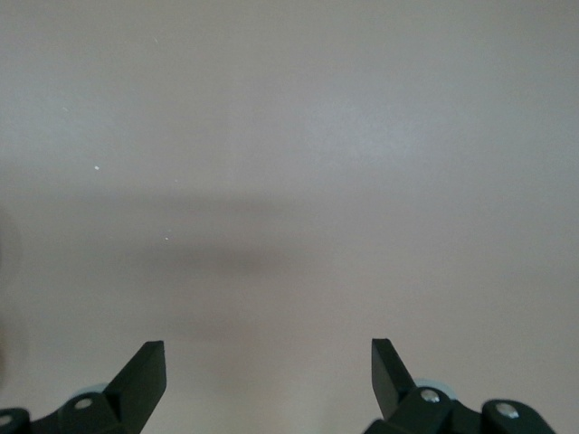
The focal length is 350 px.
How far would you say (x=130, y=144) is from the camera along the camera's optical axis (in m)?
0.553

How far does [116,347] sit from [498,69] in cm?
77.0

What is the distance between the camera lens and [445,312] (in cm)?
57.8

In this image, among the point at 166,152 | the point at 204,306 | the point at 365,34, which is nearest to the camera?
the point at 365,34

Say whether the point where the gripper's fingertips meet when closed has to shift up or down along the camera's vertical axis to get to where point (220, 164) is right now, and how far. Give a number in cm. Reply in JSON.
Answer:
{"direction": "up", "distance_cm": 14.6}

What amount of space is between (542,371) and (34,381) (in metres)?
0.892

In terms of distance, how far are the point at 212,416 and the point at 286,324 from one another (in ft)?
0.746

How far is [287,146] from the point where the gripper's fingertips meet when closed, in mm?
417

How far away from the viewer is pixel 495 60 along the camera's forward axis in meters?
0.512

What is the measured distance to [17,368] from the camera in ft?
2.055

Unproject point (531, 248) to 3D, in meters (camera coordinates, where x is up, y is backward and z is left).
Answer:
(-0.048, -0.554, -0.383)

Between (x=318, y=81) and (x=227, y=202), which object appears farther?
(x=227, y=202)

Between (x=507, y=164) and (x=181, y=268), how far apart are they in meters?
0.546

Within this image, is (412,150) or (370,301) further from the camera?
(370,301)

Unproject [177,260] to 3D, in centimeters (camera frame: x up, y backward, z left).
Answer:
(-7.1, -58.2, 19.0)

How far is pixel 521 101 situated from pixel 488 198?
150 millimetres

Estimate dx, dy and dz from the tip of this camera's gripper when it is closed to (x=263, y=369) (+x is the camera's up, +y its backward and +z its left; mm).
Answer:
(-204, -445, 38)

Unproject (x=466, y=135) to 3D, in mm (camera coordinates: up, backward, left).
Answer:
(127, -530, -266)

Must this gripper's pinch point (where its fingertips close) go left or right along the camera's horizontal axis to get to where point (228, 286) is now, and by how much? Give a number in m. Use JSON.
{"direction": "left", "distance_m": 0.095}

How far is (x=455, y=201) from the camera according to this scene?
547 mm

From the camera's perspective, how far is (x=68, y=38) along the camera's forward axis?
53.0cm

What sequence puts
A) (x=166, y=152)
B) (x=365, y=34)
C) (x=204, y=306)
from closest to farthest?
1. (x=365, y=34)
2. (x=166, y=152)
3. (x=204, y=306)

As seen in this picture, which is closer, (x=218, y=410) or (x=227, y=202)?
(x=227, y=202)

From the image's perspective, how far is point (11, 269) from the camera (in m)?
0.595

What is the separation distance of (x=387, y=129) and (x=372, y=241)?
0.177 m

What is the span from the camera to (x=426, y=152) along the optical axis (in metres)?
0.537

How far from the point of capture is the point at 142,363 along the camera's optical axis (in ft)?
0.422
